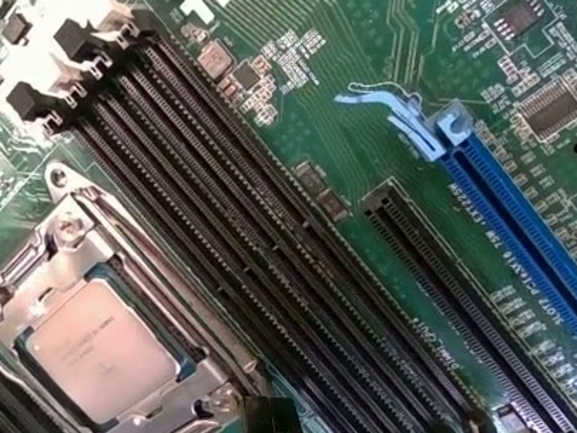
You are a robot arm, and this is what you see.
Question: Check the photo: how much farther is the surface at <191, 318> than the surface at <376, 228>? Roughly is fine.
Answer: ~26 mm

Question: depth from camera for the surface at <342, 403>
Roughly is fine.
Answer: ~158 mm

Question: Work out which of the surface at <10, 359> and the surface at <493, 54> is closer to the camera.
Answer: the surface at <493, 54>

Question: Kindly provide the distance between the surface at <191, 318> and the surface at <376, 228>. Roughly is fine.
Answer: ~61 mm

